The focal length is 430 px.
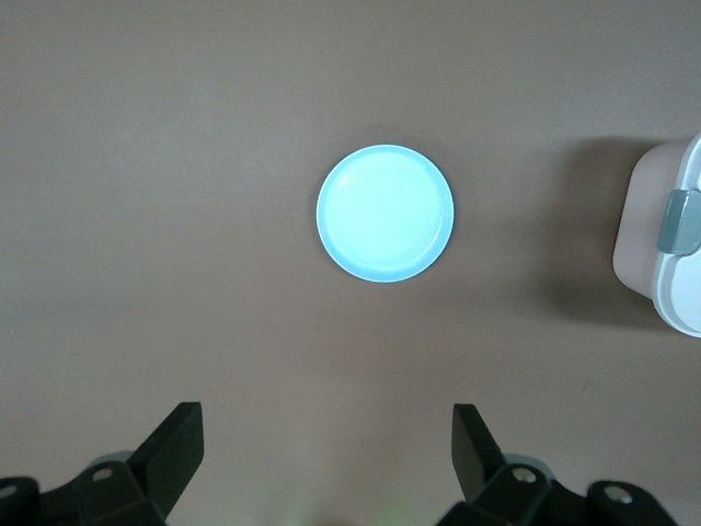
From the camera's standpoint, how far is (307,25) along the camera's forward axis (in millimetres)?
551

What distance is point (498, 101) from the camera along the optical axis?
557 millimetres

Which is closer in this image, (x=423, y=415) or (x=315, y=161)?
(x=315, y=161)

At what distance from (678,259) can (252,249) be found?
1.685 ft

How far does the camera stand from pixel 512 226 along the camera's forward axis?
588mm

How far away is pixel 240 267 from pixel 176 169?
0.538 feet

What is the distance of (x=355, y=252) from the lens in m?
0.600

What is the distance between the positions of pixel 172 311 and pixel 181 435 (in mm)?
551

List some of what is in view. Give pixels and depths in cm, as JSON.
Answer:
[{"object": "white lidded box", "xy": [681, 275], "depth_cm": 43.6}, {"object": "blue plate", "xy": [383, 214], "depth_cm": 58.9}]

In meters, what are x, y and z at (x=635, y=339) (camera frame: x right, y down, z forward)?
(0.409, 0.104, 0.610)

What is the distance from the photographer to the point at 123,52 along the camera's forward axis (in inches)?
22.38

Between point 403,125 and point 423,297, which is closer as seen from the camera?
point 403,125

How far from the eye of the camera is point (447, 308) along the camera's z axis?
2.020ft

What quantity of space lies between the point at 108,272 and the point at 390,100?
1.572 feet

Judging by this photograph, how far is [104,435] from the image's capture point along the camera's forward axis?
68.7cm

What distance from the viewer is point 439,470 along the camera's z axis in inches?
26.30

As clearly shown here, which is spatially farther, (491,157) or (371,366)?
(371,366)

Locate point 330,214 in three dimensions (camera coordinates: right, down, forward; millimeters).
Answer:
(-33, -74, 590)
